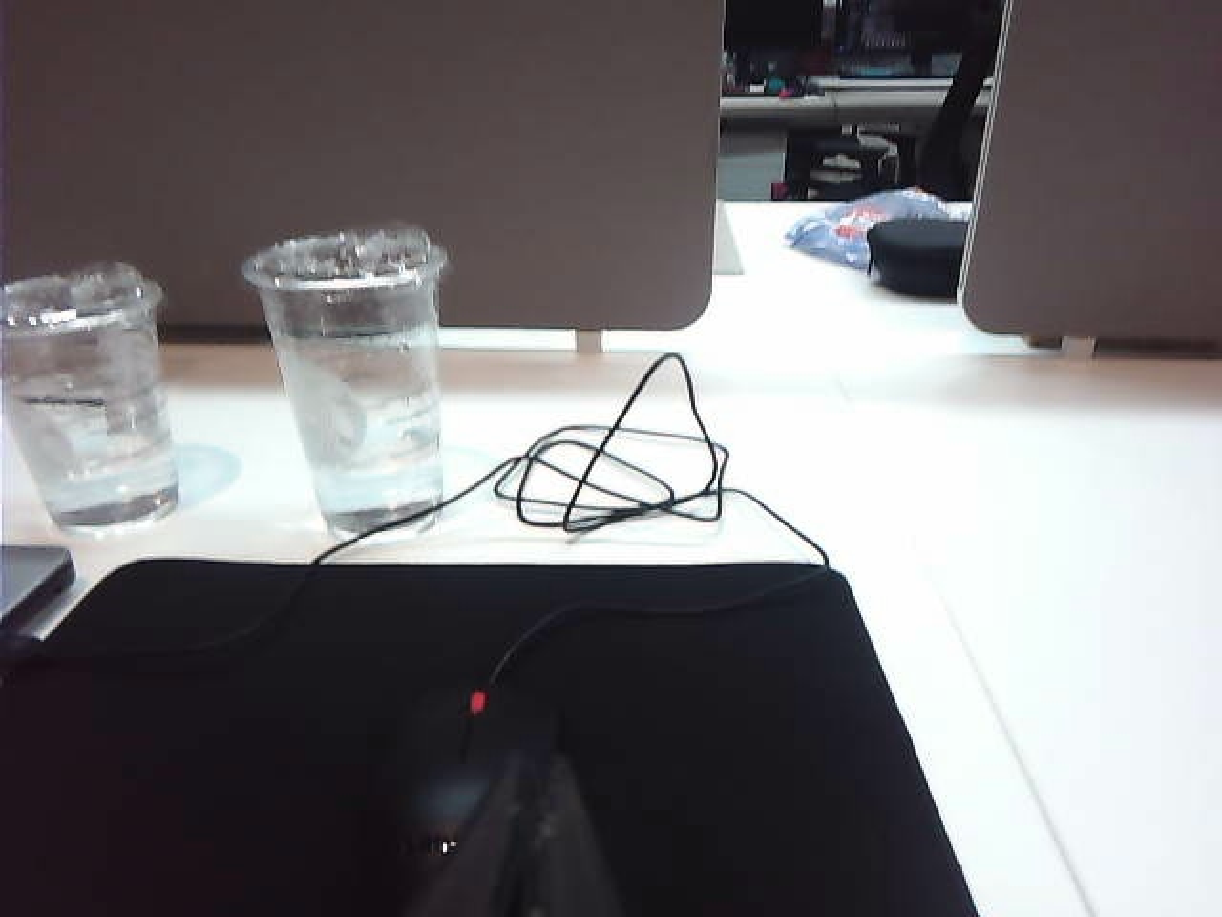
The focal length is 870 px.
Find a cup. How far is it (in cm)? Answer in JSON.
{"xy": [350, 297], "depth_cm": 39.5}
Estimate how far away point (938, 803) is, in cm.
30.5
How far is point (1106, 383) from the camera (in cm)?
67.2
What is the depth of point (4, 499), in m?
0.50
